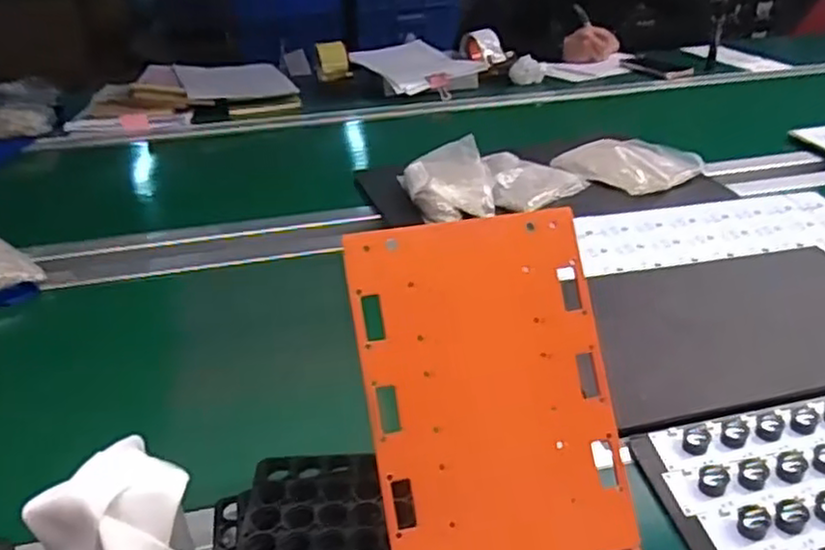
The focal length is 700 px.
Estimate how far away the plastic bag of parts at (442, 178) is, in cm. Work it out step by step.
Edges: (412, 202), (488, 167)
Physical size ≈ 11.7 cm
Apparent size = √((488 − 412)² + (202 − 167)²) = 84 px
Depth = focal length × physical size / apparent size = 700 × 11.7 / 84 = 97.5 cm
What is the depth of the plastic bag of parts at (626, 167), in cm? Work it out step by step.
Edges: (550, 162), (703, 165)
Physical size ≈ 23.0 cm
Apparent size = √((703 − 550)² + (165 − 162)²) = 153 px
Depth = focal length × physical size / apparent size = 700 × 23.0 / 153 = 105.2 cm
